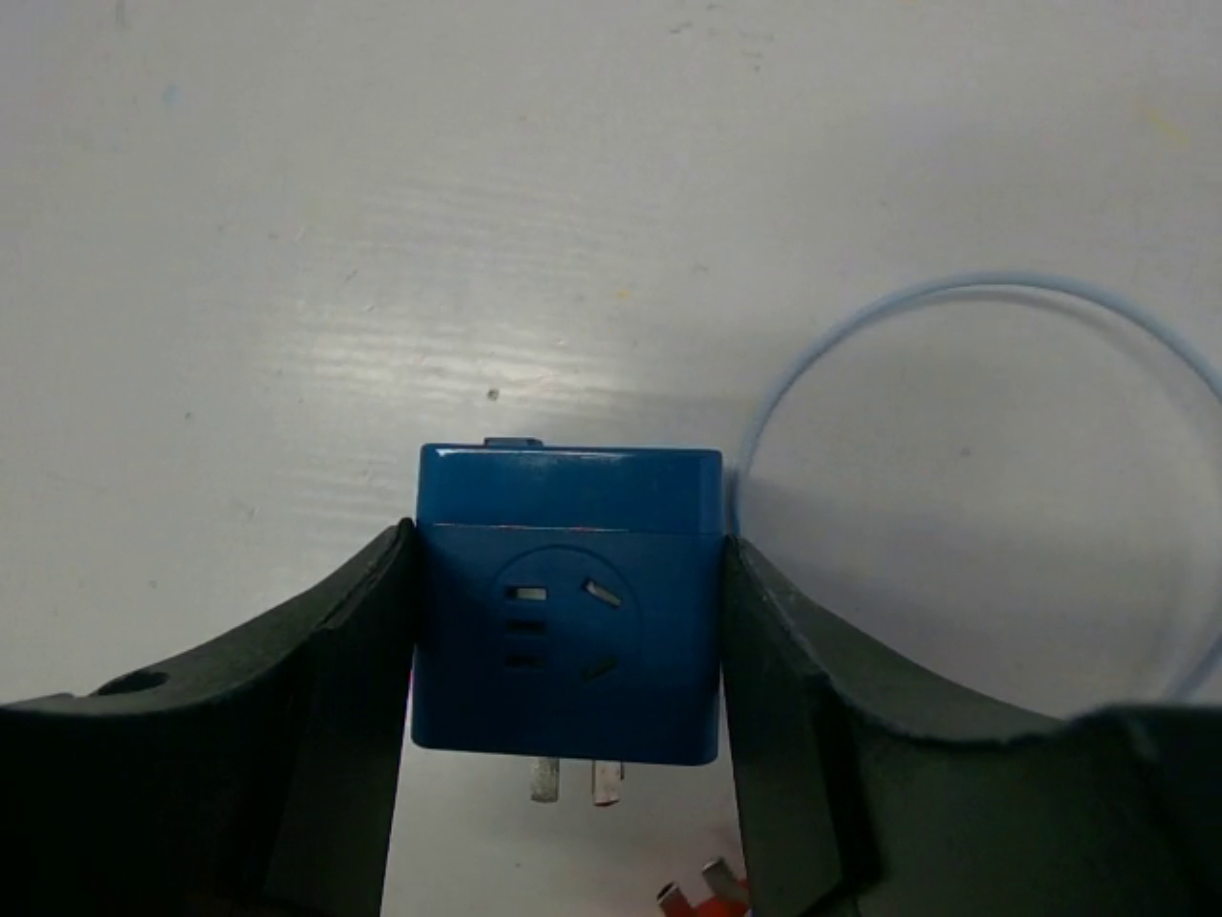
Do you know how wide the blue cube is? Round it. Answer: 5 cm
